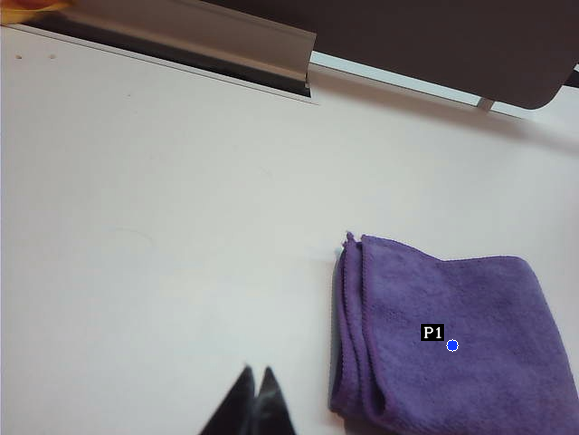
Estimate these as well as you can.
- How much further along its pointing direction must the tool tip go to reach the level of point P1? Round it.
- 5 inches
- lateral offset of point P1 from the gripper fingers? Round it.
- Right by 4 inches
